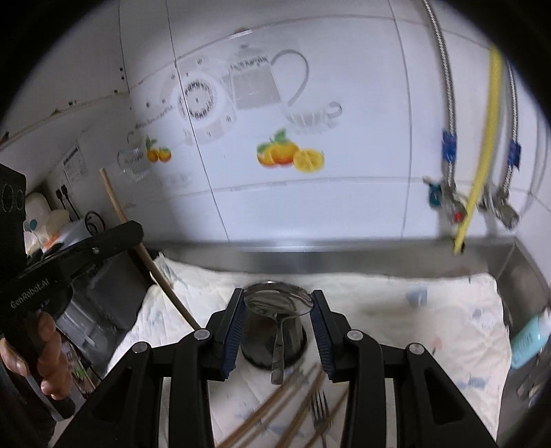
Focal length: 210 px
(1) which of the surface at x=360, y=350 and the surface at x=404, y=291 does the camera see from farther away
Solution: the surface at x=404, y=291
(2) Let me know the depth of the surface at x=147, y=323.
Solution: 400 mm
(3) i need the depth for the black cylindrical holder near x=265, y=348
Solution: 254 mm
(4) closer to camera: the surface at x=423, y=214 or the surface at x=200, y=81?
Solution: the surface at x=200, y=81
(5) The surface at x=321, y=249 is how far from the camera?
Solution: 353 mm
